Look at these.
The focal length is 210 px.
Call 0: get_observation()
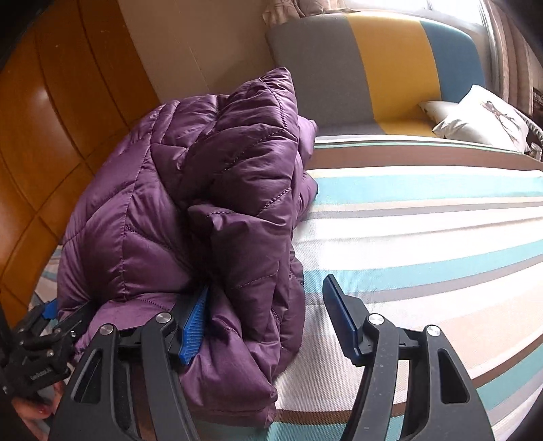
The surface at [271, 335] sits 9.7 cm from the camera.
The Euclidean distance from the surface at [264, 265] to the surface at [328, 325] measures 7.4 cm.
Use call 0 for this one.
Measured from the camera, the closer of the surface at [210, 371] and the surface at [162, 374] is the surface at [162, 374].
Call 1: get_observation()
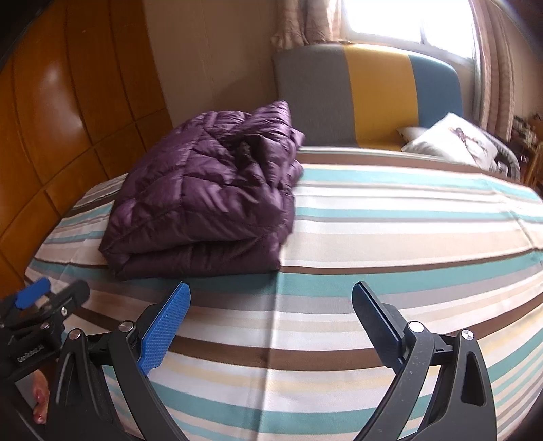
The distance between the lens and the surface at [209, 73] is 105.8 cm.
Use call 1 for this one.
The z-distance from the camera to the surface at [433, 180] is 31.6 cm.
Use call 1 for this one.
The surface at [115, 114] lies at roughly 81.8 cm from the camera.
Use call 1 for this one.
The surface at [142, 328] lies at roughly 6.5 cm from the camera.
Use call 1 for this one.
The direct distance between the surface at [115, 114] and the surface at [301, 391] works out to 138.3 cm.
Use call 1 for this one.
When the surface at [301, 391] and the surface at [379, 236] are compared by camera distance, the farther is the surface at [379, 236].
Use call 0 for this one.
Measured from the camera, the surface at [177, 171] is 12.5 cm away.
